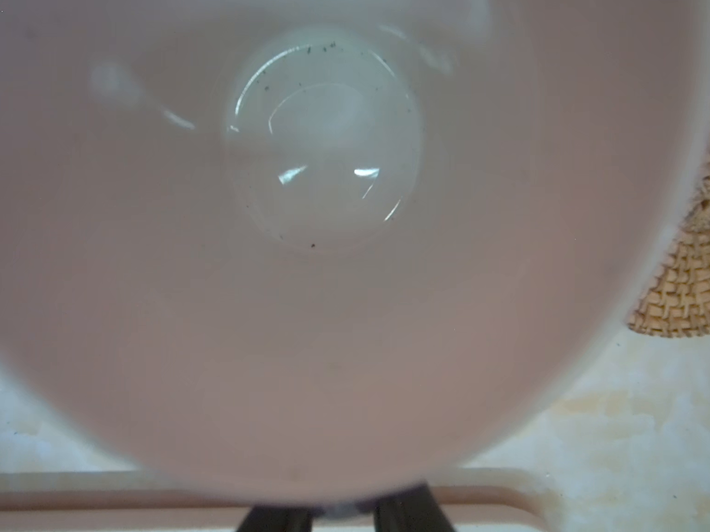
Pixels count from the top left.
Find the offset of the rattan coaster near column 703, row 271 from the fingertip point, expressed in the gripper frame. Roughly is fine.
=> Right: 0.15 m, then up: 0.02 m, then forward: 0.05 m
